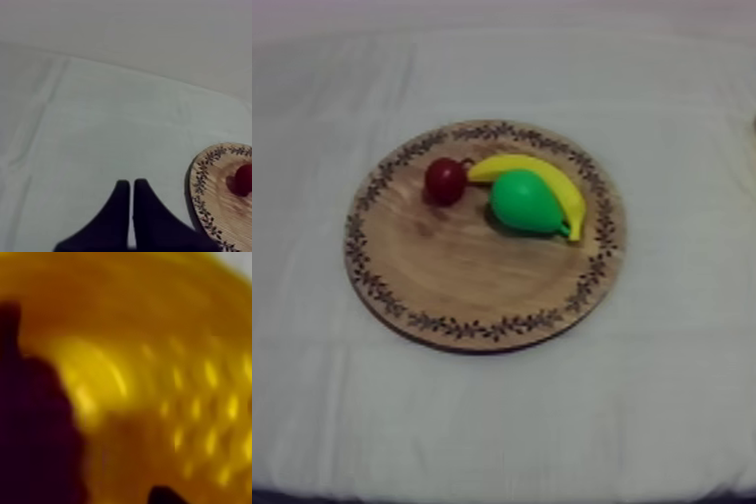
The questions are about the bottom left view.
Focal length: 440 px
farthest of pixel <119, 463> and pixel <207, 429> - Pixel <119, 463>
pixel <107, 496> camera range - 23.7 cm
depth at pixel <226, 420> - 19.5 cm
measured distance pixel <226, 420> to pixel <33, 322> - 10.4 cm
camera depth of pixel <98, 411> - 23.7 cm
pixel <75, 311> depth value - 20.6 cm
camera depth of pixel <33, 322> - 21.4 cm
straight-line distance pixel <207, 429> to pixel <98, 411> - 6.3 cm
